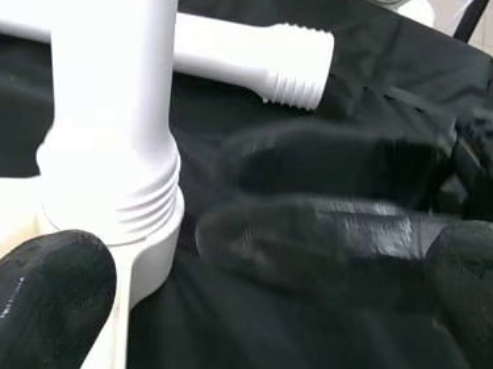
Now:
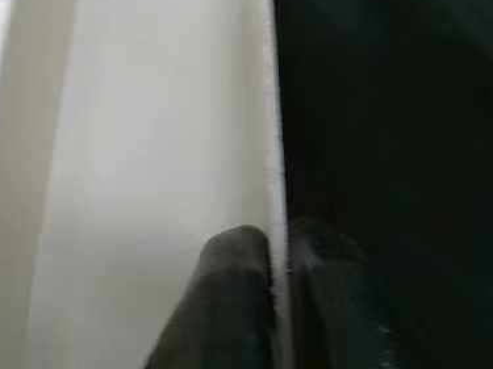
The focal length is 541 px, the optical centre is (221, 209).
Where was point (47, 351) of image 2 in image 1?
out of view
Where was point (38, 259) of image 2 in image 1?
out of view
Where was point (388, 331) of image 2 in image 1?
on the gripper
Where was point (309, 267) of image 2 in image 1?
on the gripper
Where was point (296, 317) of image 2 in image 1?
on the gripper
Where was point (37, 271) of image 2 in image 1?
out of view
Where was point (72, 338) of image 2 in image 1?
out of view
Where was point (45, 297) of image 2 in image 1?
out of view
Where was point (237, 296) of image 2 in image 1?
on the gripper
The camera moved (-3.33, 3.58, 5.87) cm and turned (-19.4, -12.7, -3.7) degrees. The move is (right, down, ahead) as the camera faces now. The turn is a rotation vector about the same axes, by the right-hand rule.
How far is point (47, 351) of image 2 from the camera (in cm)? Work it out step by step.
Match in image 1: out of view, so can't triangulate
Estimated depth ~ 13.2 cm
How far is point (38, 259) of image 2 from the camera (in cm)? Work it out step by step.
Match in image 1: out of view, so can't triangulate
Estimated depth ~ 14.6 cm
